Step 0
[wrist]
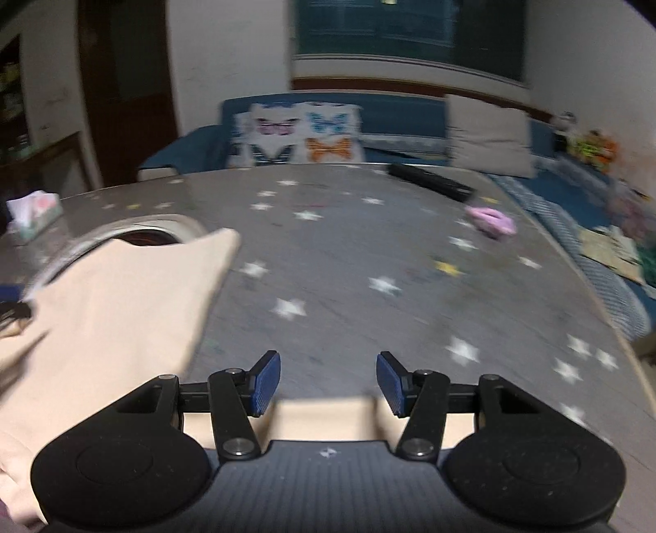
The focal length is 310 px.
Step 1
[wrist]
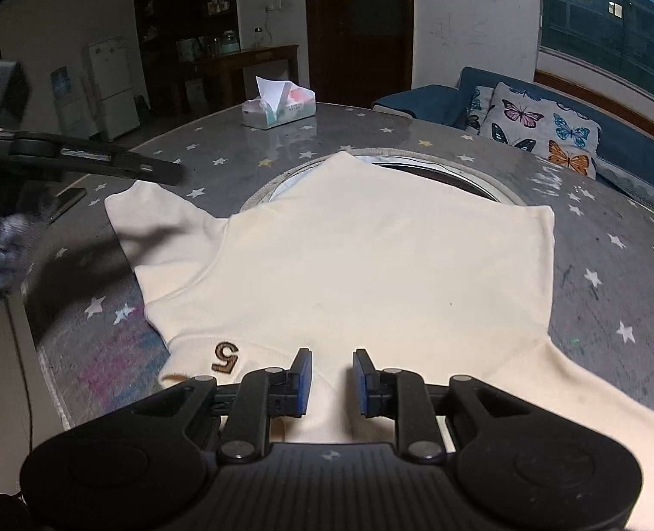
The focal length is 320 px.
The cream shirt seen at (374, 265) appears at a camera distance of 250 millimetres.
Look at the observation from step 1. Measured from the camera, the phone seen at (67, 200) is 391 millimetres away.
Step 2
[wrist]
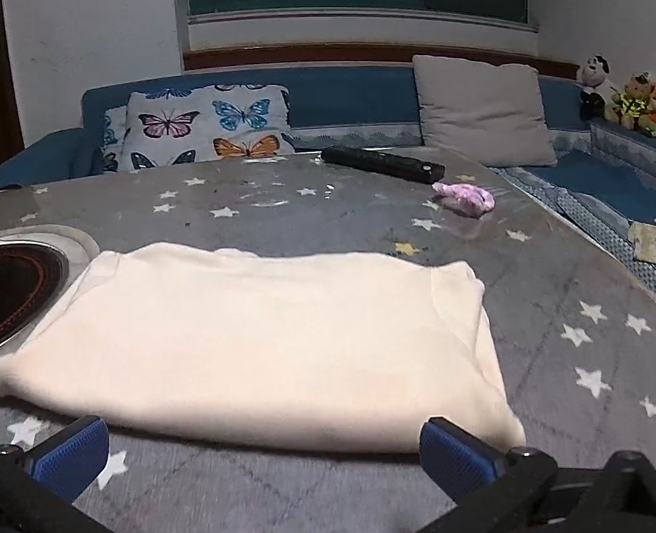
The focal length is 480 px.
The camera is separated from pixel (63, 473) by 92 millimetres.
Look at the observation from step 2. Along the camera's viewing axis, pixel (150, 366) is 222 millimetres out.
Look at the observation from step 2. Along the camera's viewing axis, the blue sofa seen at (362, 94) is 1867 millimetres out.
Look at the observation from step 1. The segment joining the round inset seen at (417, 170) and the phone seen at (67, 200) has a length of 545 millimetres.
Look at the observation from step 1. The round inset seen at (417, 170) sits 389 millimetres from the camera.
